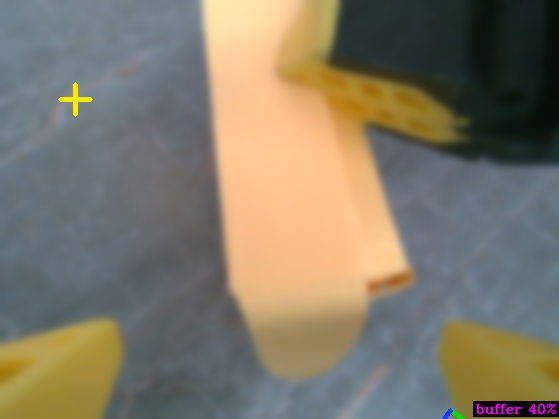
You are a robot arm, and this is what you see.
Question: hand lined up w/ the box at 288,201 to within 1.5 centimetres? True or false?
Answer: false

